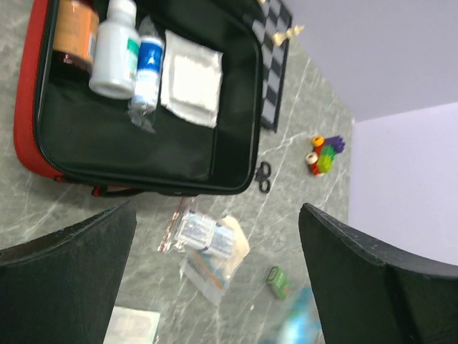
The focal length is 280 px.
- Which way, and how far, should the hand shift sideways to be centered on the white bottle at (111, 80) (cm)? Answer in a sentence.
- The lateral offset of the white bottle at (111, 80) from the gripper fingertips is 11.3 centimetres left.
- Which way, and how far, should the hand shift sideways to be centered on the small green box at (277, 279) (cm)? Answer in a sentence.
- The lateral offset of the small green box at (277, 279) from the gripper fingertips is 9.8 centimetres right.
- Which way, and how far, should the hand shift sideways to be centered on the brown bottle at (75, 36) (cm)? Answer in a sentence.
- The lateral offset of the brown bottle at (75, 36) from the gripper fingertips is 13.6 centimetres left.
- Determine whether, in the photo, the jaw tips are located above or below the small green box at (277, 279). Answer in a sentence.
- In the photo, the jaw tips are above the small green box at (277, 279).
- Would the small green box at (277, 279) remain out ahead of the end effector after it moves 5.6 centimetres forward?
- Yep.
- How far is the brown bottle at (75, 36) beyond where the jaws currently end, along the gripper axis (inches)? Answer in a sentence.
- The approach depth from the fingertips to the brown bottle at (75, 36) is about 6.9 inches.
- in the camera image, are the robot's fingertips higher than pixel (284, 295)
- Yep.
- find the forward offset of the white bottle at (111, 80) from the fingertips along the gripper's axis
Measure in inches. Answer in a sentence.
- The axial distance from the jaws to the white bottle at (111, 80) is 6.6 inches.
